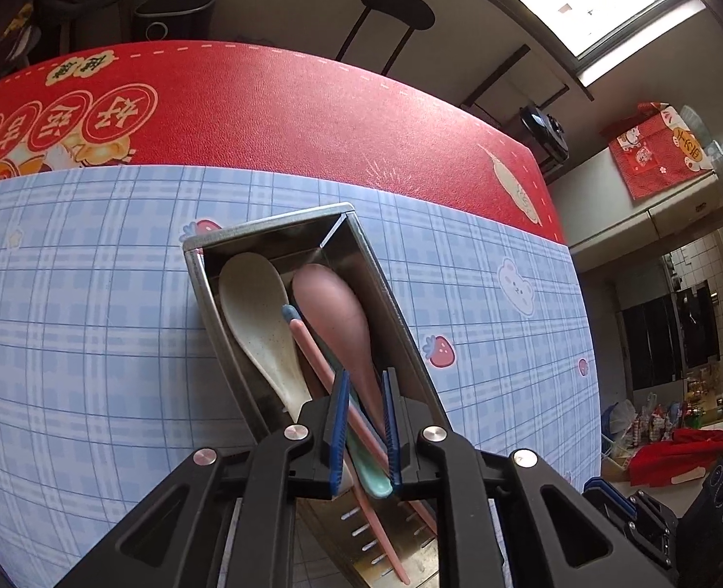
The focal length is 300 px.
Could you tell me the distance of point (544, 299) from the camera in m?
0.307

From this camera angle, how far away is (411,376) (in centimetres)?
15.8

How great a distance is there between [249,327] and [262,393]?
0.116 feet

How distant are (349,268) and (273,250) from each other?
46mm

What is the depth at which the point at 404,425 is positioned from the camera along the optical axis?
8.4 centimetres

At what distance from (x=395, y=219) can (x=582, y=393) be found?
1.096ft

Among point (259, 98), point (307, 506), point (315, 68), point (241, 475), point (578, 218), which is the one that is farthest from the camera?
point (578, 218)

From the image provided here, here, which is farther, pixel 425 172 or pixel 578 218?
pixel 578 218

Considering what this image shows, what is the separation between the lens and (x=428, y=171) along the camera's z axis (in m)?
0.277

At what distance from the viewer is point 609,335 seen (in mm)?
1880

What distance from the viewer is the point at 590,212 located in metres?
1.211

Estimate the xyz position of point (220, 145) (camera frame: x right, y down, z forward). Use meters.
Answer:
(-0.105, -0.112, 0.187)

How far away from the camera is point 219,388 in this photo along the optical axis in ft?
0.471

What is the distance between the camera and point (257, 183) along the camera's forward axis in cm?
19.1

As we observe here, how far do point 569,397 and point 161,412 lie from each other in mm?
398

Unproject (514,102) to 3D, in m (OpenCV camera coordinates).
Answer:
(0.700, -0.885, 1.039)

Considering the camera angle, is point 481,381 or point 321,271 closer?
point 321,271

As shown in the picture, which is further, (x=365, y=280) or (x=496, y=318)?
(x=496, y=318)

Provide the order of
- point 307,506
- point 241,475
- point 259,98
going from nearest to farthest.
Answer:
point 241,475 < point 307,506 < point 259,98

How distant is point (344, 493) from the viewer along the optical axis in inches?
5.91

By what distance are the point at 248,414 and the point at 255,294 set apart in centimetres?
6.3

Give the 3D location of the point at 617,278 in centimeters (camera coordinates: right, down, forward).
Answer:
(242.7, -15.7, 206.8)

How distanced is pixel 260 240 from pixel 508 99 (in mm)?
1419
